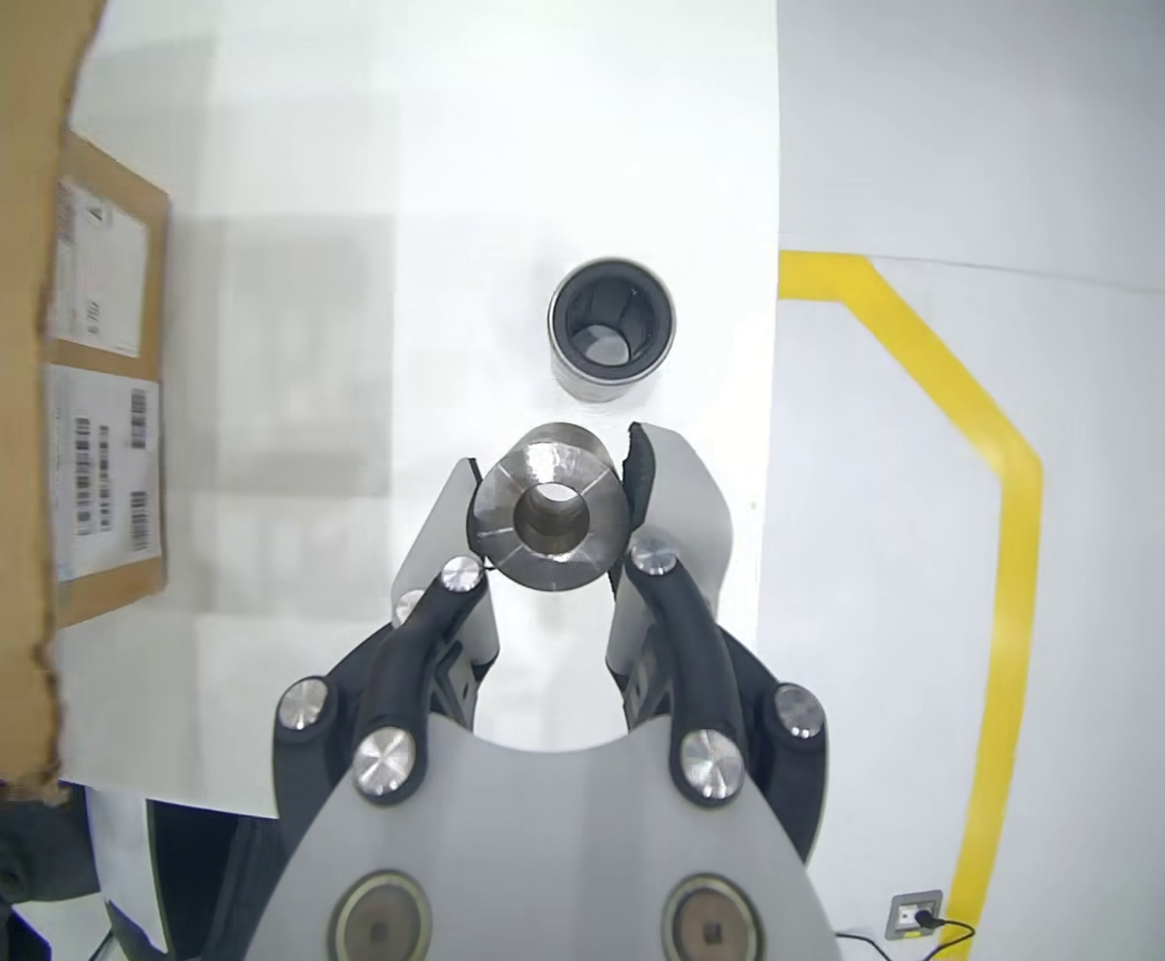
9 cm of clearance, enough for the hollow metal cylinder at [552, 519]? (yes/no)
Yes
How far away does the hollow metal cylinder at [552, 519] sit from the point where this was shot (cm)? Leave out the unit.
10.6
